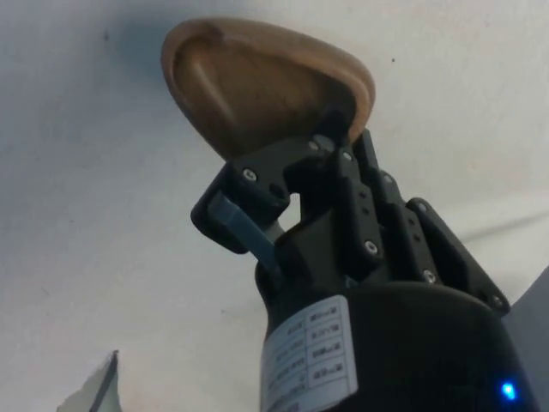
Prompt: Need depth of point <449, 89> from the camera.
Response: approximately 36.7 centimeters

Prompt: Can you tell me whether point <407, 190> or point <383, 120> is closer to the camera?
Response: point <383, 120>

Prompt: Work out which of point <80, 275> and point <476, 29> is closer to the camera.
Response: point <476, 29>

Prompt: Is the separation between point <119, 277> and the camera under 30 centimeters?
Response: no

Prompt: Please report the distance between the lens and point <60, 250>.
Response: approximately 37.7 centimeters

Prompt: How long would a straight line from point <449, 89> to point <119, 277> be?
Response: approximately 28.4 centimeters

